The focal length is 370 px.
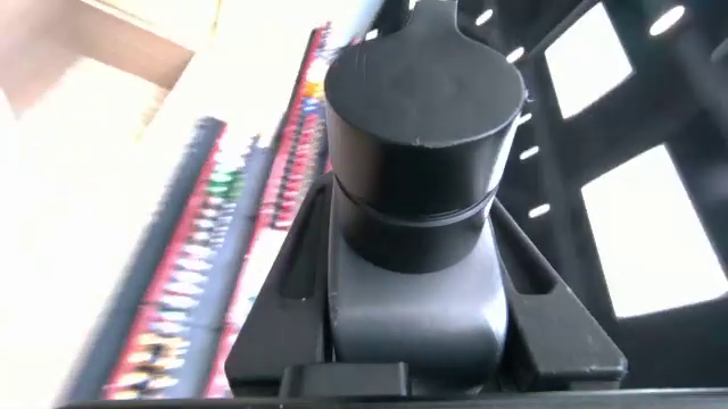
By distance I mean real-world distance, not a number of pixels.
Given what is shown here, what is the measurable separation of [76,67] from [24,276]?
0.466 metres

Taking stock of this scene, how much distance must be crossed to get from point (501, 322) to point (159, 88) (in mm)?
991

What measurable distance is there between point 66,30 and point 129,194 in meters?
0.426

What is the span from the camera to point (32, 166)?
0.641 meters

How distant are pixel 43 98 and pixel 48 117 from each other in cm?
4.6

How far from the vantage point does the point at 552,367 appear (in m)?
0.068

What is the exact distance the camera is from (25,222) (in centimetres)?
59.6

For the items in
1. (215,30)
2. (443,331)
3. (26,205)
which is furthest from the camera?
(215,30)

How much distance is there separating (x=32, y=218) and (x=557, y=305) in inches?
30.73

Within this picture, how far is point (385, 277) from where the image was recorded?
7.7 centimetres

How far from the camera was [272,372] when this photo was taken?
68 millimetres

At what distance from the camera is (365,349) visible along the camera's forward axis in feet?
0.244

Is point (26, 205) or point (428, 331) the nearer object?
point (428, 331)

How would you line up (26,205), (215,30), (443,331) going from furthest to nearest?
(215,30) > (26,205) > (443,331)

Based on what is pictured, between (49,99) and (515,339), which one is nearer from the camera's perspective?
(515,339)

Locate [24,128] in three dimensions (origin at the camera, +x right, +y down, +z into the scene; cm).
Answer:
(-60.9, -13.6, 66.7)

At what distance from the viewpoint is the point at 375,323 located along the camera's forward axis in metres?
0.074

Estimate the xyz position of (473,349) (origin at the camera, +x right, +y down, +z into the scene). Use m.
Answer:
(0.022, 0.029, 0.073)

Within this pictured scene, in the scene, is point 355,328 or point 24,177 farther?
point 24,177

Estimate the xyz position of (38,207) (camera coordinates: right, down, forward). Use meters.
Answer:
(-0.539, 0.005, 0.614)

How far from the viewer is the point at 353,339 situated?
74mm

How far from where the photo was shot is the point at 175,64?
0.819 meters
